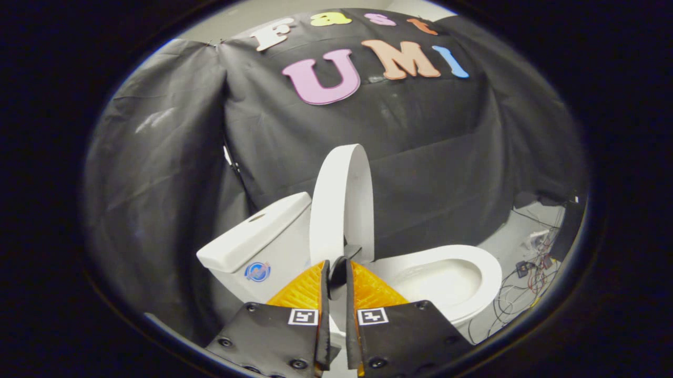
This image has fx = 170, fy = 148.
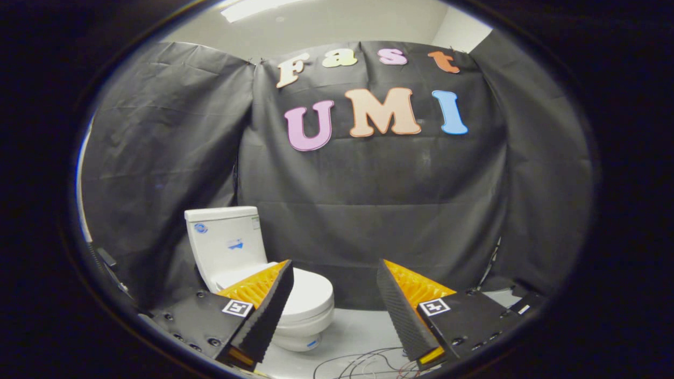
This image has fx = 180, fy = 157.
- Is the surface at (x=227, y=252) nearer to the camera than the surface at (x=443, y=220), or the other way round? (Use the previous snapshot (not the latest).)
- I'd say the surface at (x=227, y=252).
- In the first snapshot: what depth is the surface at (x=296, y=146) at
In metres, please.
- The depth is 0.618 m.
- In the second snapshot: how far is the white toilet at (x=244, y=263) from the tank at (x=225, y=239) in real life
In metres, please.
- 0.148 m or so.
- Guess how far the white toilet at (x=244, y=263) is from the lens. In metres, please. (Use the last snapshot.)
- The depth is 0.608 m.
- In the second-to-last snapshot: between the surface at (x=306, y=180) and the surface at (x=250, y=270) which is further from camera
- The surface at (x=306, y=180) is further away.
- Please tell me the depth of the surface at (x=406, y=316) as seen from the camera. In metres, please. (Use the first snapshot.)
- Maybe 0.058 m.
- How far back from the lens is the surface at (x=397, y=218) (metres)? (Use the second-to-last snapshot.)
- 0.701 m or so.
